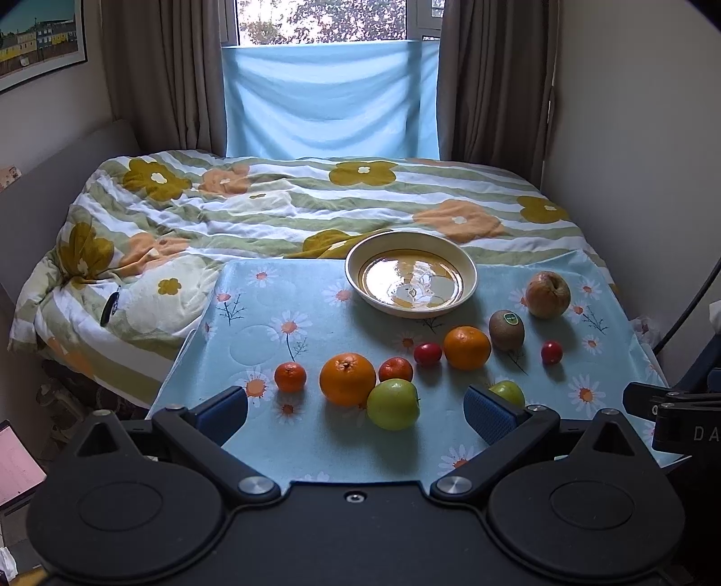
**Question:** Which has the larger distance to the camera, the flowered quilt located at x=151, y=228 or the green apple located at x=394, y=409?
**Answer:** the flowered quilt

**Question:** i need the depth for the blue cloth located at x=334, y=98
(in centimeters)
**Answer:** 143.4 centimeters

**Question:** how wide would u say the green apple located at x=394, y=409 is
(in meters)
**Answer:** 0.051 meters

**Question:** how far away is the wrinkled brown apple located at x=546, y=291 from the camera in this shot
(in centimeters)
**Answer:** 41.3 centimeters

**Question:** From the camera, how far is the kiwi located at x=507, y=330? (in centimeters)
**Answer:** 39.5 centimeters

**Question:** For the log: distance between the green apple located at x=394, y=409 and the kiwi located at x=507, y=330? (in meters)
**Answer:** 0.188 meters

